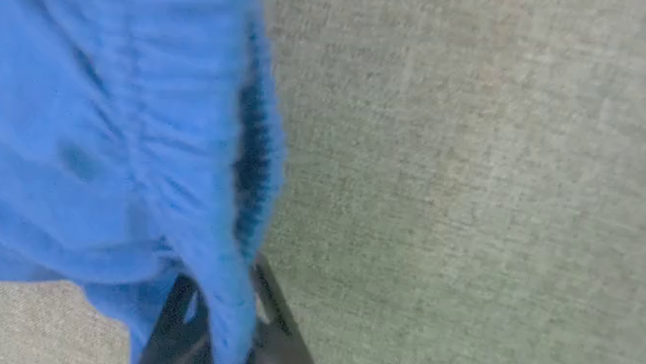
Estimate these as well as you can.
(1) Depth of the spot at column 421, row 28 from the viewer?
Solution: roughly 11.3 cm
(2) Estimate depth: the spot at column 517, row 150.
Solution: roughly 11.4 cm
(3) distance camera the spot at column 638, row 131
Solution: roughly 11.2 cm
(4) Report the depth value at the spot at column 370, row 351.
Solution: roughly 12.5 cm
